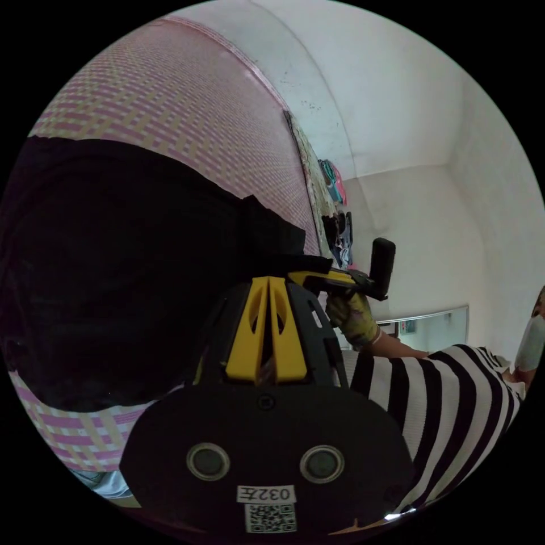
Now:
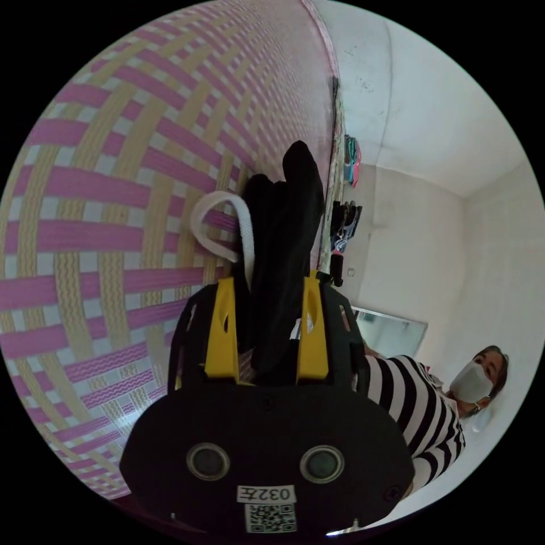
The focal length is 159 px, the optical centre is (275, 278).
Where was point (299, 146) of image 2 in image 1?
moved
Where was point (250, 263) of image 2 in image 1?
moved
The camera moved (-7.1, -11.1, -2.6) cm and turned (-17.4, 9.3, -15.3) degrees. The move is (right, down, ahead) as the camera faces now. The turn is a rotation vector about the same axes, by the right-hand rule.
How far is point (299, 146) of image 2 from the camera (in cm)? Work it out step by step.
In image 1: it moved, so can't triangulate
Estimated depth ≈ 12.7 cm
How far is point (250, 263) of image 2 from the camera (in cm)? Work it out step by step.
In image 1: it moved, so can't triangulate
Estimated depth ≈ 12.9 cm
